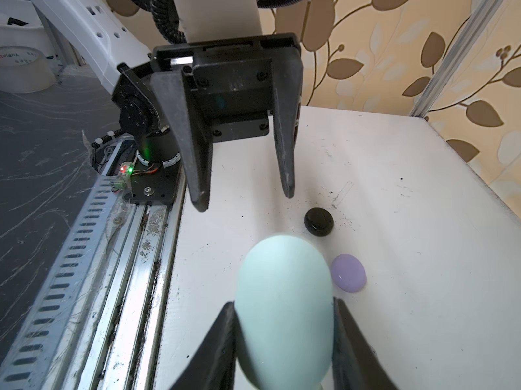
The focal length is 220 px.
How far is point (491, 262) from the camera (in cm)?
39.7
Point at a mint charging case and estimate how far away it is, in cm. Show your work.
Location: (283, 304)
Endpoints: (236, 312), (333, 312)
Span in the image = 333 − 236 = 97 px
Physical span ≈ 3.9 cm
Distance = focal length × physical span ÷ span in the image = 220 × 3.9 ÷ 97 = 8.8 cm
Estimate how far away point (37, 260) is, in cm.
26.3
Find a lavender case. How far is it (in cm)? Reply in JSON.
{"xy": [348, 277], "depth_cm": 30.5}
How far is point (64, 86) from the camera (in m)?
0.474
